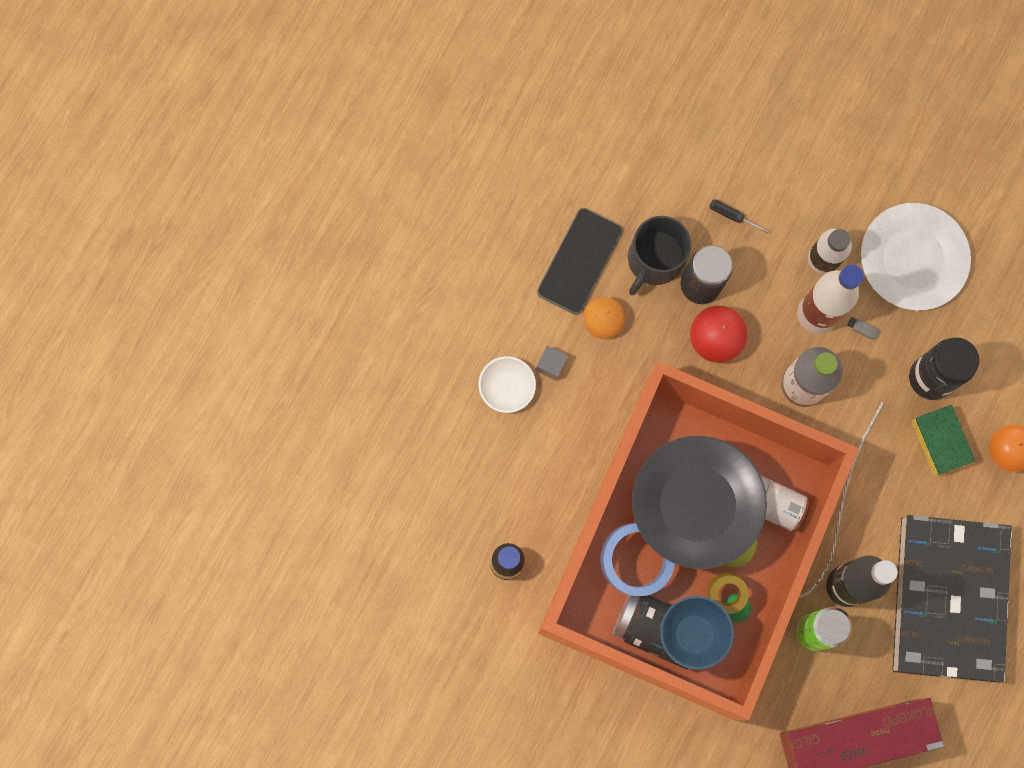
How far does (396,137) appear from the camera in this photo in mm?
2739

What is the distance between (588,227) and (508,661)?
0.64 m

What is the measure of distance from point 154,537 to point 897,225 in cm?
116.2

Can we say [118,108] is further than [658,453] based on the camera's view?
Yes

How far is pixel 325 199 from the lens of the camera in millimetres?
2717

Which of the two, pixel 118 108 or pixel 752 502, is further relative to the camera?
pixel 118 108

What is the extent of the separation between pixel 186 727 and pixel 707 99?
3.860ft

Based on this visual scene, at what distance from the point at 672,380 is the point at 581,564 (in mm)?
292

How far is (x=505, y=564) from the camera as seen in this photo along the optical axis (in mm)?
2533

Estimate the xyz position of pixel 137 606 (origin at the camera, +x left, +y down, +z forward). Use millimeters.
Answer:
(521, 310, 2599)

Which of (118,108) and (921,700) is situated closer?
(921,700)

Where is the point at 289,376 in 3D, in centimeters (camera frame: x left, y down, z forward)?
(31.8, -1.1, 266.7)

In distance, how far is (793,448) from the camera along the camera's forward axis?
2663 millimetres

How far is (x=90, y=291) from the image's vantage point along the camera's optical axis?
267.8 cm

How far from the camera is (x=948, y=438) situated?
8.729 feet

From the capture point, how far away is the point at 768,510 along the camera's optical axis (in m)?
2.58

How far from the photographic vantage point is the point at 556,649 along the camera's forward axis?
261.1 cm
